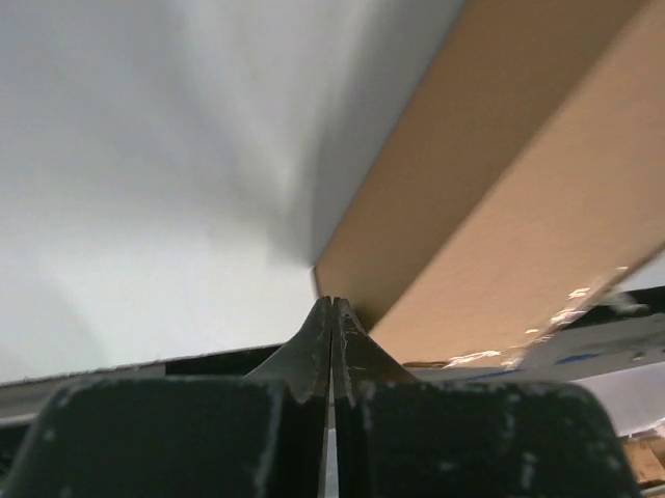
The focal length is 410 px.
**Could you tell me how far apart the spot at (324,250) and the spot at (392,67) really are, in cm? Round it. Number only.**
8

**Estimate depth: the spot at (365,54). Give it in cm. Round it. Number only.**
12

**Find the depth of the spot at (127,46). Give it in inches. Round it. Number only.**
4

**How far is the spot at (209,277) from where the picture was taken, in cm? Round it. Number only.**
17

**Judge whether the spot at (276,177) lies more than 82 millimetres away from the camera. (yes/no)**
yes

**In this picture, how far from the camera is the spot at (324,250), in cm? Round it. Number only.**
18

